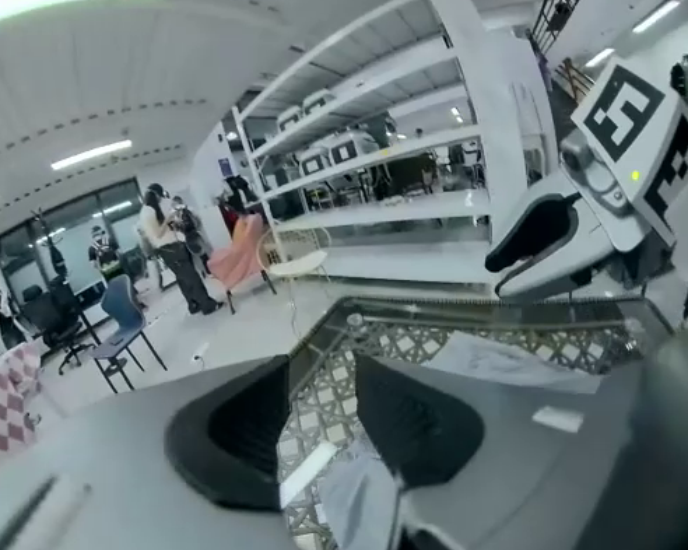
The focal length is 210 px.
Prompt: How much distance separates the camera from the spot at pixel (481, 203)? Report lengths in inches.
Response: 43.8 in

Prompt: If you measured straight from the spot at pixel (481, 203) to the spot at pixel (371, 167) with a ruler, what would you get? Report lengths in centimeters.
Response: 112.6 cm

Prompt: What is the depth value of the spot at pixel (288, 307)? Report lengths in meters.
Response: 1.933 m

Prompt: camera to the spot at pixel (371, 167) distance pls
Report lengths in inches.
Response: 73.4 in

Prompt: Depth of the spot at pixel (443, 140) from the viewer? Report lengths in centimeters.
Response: 98.0 cm

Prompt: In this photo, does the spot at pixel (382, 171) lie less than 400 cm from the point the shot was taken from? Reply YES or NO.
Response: YES

